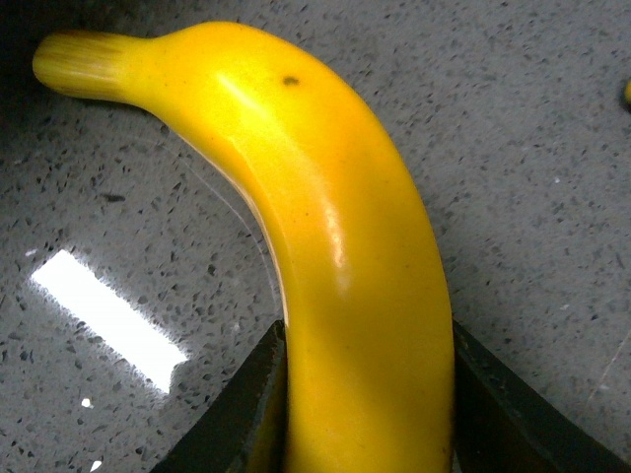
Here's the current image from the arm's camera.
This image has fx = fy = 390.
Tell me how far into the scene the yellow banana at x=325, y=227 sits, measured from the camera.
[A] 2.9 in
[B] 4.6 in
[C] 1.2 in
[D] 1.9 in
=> [A] 2.9 in
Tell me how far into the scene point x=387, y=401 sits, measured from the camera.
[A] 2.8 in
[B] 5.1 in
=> [A] 2.8 in
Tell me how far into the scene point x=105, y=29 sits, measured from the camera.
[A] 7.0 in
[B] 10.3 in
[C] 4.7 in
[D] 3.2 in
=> [C] 4.7 in
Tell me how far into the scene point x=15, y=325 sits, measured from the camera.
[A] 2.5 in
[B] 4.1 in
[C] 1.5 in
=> [B] 4.1 in
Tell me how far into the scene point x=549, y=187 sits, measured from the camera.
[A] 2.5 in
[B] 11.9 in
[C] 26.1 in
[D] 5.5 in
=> [D] 5.5 in
